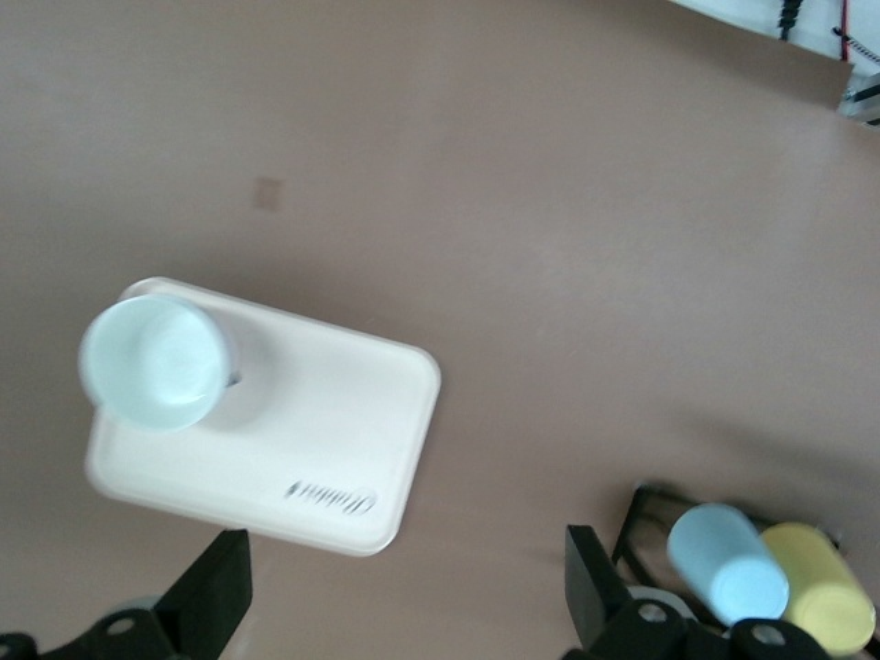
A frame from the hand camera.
The white bowl is approximately 119 mm in width.
The camera sees the white bowl at a depth of 486 mm.
Along the camera's viewing axis, the yellow cup is 425 mm out.
